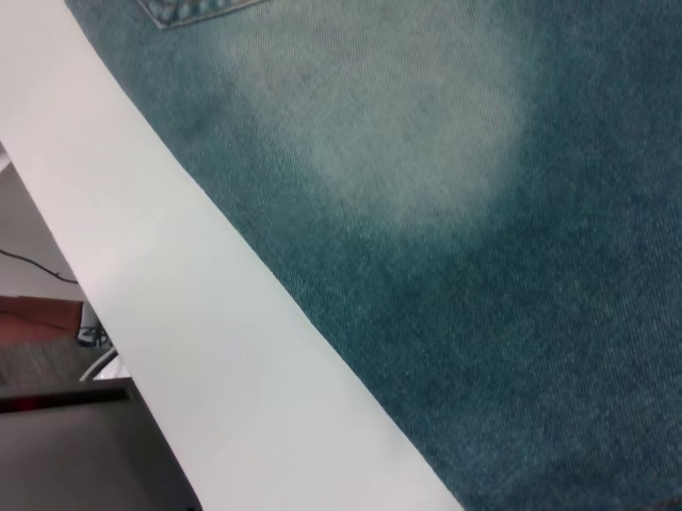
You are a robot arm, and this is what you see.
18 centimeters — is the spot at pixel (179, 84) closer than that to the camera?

no

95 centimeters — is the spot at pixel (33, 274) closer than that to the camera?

yes

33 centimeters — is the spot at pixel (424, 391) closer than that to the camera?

yes

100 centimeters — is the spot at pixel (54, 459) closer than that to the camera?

yes

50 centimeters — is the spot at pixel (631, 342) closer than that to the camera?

yes

